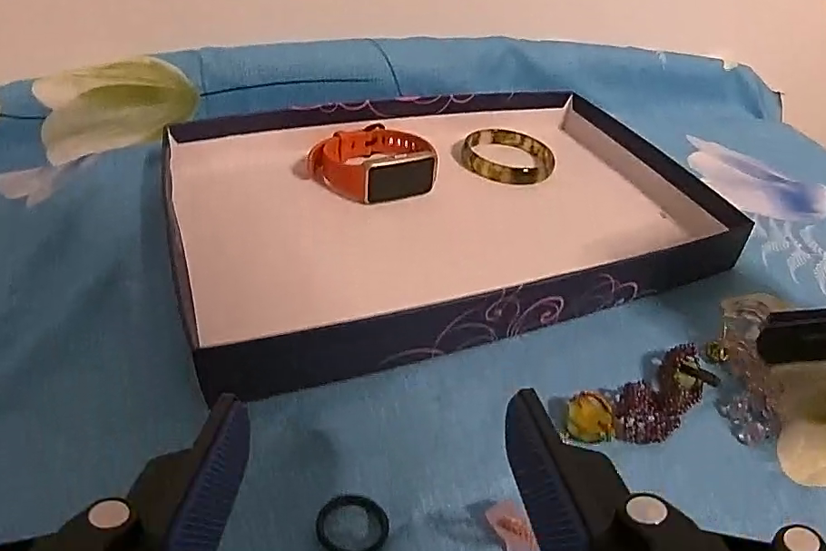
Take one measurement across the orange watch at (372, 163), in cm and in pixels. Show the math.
Actual span: about 7.2 cm
Edge pixels: (312, 175), (436, 152)
Span in pixels = sqrt((436 - 312)^2 + (175 - 152)^2) = 126 px
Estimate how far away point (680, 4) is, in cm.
49.1
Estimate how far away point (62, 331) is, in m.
0.211
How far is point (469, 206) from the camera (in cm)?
31.0
